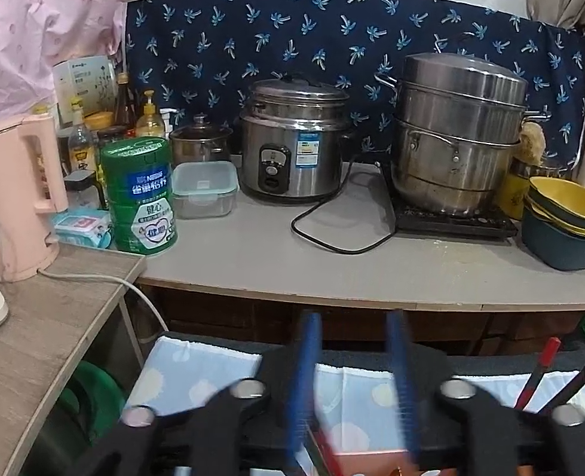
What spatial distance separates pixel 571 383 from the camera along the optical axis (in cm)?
14.6

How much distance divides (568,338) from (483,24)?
892mm

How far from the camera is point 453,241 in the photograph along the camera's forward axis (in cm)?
71.6

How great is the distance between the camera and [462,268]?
0.623 m

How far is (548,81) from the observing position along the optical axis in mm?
792

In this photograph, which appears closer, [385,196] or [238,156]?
[385,196]

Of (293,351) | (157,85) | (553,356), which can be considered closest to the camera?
(293,351)

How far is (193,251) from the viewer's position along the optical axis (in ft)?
2.121

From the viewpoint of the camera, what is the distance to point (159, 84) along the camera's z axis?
102.4 cm

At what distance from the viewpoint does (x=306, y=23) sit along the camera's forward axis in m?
0.869

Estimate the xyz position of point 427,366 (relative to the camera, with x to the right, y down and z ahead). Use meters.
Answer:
(0.034, 0.034, 0.087)

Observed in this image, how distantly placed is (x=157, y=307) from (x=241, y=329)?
0.591 feet

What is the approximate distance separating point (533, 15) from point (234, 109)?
1.004m

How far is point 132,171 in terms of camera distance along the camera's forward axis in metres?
0.547

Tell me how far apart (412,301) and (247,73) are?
0.780 meters

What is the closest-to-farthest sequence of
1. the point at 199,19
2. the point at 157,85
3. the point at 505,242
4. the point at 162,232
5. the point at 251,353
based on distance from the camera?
1. the point at 251,353
2. the point at 162,232
3. the point at 505,242
4. the point at 199,19
5. the point at 157,85

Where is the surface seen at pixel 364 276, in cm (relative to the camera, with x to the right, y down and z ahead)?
(11.9, 6.4, 59.9)

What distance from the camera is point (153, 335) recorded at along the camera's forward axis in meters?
0.760

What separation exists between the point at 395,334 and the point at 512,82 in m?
0.663

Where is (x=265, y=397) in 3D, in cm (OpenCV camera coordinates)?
(-0.7, 3.7, 8.0)

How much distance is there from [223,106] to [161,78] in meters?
0.231

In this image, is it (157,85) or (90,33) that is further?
(157,85)

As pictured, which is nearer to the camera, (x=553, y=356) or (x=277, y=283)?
(x=553, y=356)
